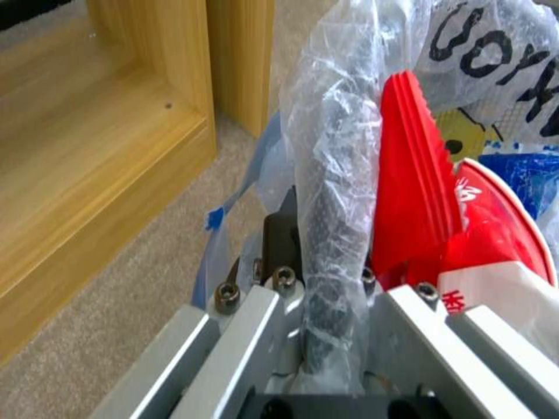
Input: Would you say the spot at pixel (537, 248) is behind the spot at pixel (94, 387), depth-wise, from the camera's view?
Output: no
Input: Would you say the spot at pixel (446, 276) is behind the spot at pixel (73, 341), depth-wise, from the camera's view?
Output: no
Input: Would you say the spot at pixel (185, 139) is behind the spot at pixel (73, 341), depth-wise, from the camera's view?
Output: yes
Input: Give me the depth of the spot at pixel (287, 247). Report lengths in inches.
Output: That's 4.7 inches.
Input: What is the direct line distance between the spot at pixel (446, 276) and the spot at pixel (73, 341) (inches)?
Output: My estimate is 20.1 inches.
